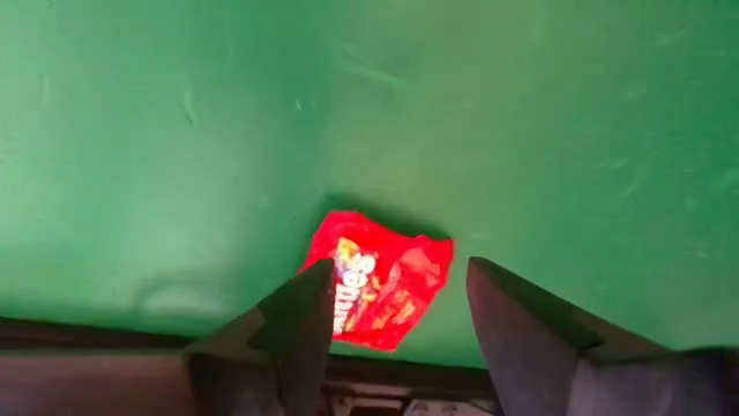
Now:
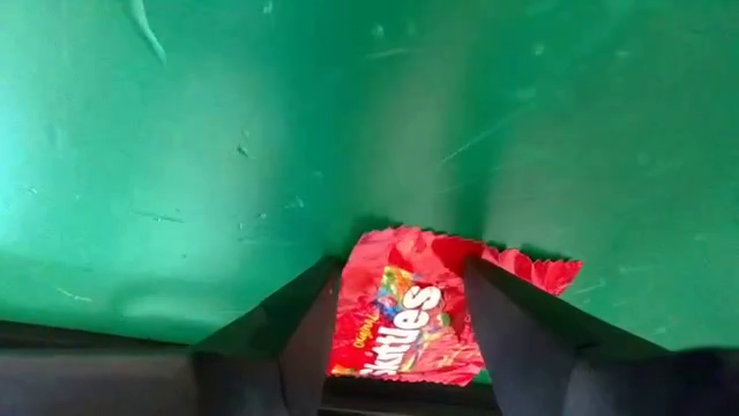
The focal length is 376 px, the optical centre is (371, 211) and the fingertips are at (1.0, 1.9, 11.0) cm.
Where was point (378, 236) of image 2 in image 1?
[335, 215]
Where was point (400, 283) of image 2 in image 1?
[349, 251]
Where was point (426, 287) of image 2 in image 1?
[366, 256]
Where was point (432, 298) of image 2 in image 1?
[369, 265]
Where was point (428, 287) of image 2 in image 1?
[367, 256]
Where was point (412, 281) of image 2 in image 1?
[357, 250]
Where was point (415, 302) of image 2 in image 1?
[358, 267]
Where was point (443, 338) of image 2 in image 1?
[377, 300]
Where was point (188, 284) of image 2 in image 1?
[198, 274]
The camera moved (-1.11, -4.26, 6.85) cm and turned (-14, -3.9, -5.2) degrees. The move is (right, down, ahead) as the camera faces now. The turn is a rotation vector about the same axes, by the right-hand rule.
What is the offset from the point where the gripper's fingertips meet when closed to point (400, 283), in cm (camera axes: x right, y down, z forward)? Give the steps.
In image 1: (349, 251)
Lens distortion: small
Without the rotation = (349, 251) rotated by (14, 3.9, 5.2) degrees = (375, 158)
Parallax in y = 158 - 283 = -125 px
Pixels from centre = 158 - 211 = -53 px
Depth = (focal length · move down - pixels from centre · move ahead) / parallax = (376 · (-4.26) - (-53) · 6.85) / (-125) = (-1601.76 - (-363.05)) / (-125) = -1238.71 / (-125) = 9.9 cm
Right of the camera = (x - centre x) · depth / focal length = (400 - 371) · 9.9 / 376 = 0.8 cm
Down from the camera = (y - centre y) · depth / focal length = (283 - 211) · 9.9 / 376 = 1.9 cm
From the fingertips = (right, down, depth) - fingertips = (0.8, 1.9, 9.9) - (1.0, 1.9, 11.0) = (-0.2, 0.0, -1.1) cm
Between the fingers? yes
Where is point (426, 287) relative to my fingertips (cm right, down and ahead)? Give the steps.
In image 1: (366, 256)
Lens distortion: small
Without the rotation = (366, 256) rotated by (14, 3.9, 5.2) degrees = (392, 164)
Parallax in y = 164 - 287 = -123 px
Pixels from centre = 164 - 211 = -47 px
Depth = (focal length · move down - pixels from centre · move ahead) / parallax = (376 · (-4.26) - (-47) · 6.85) / (-123) = (-1601.76 - (-321.95)) / (-123) = -1279.81 / (-123) = 10.4 cm
Right of the camera = (x - centre x) · depth / focal length = (426 - 371) · 10.4 / 376 = 1.5 cm
Down from the camera = (y - centre y) · depth / focal length = (287 - 211) · 10.4 / 376 = 2.1 cm
From the fingertips = (right, down, depth) - fingertips = (1.5, 2.1, 10.4) - (1.0, 1.9, 11.0) = (0.5, 0.2, -0.6) cm
Between the fingers? yes
